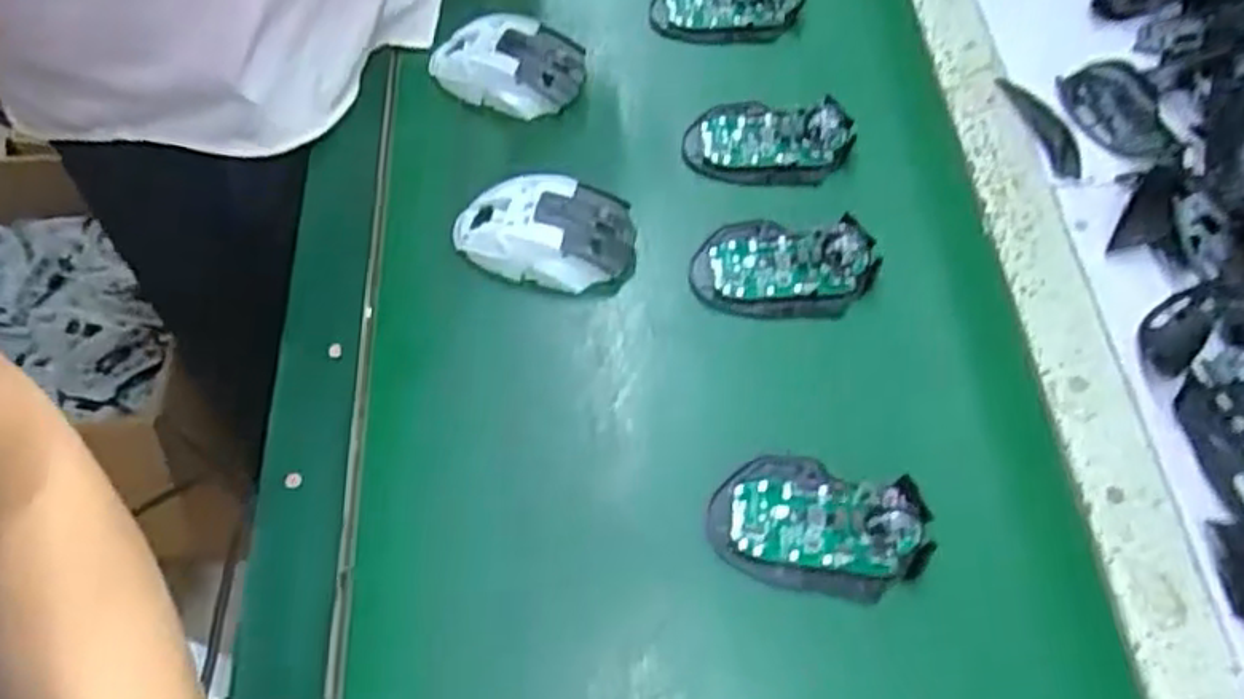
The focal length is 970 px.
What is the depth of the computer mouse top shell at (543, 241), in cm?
61.9
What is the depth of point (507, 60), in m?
0.688
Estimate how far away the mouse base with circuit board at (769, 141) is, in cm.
67.1
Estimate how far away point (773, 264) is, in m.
0.601
